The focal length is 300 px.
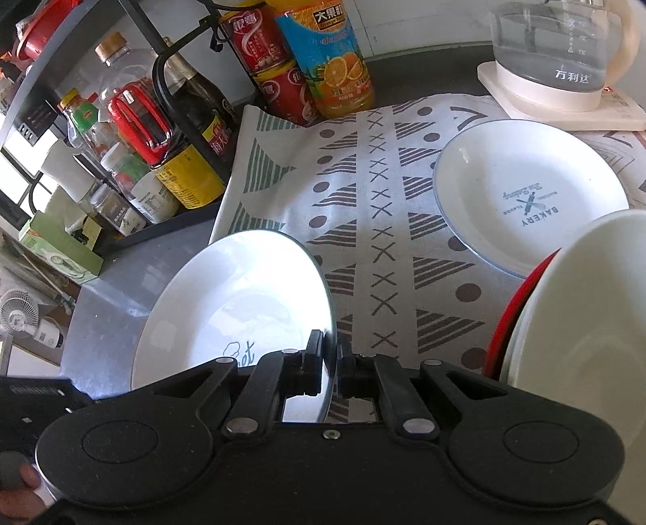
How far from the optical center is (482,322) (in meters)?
0.18

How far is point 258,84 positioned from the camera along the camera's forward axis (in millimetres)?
332

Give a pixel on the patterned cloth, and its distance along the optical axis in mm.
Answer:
(372, 210), 261 mm

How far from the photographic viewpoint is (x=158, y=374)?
0.20 meters

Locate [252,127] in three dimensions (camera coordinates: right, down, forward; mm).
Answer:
(-91, -162, 314)

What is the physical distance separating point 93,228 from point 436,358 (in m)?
0.59

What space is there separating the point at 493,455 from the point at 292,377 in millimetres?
68

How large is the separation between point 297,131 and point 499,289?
0.30 meters

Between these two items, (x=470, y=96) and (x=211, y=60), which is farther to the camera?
(x=211, y=60)

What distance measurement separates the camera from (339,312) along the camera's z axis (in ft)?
0.72

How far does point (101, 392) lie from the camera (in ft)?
0.92

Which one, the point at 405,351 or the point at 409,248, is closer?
the point at 405,351

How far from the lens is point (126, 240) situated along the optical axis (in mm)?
390

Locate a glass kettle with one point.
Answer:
(565, 49)

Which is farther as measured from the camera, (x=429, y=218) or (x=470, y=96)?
(x=470, y=96)

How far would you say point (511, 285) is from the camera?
0.606ft

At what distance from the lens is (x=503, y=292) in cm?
18.5

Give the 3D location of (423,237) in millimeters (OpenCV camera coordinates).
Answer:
(73, -23, 229)

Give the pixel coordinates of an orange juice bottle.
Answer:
(327, 57)

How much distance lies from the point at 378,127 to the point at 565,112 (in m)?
0.22

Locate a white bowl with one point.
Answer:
[582,323]
